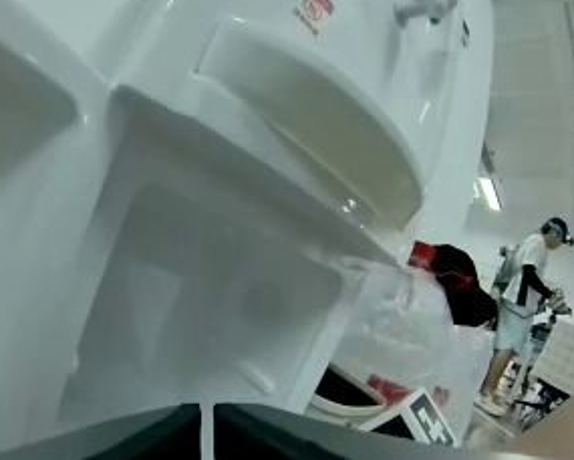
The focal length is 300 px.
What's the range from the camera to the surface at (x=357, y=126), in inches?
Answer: around 6.8 inches
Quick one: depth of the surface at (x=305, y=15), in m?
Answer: around 0.208 meters
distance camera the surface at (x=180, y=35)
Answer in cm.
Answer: around 12.6 centimeters
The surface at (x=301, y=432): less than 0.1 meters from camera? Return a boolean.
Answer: true
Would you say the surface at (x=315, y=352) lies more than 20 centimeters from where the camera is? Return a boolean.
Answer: true
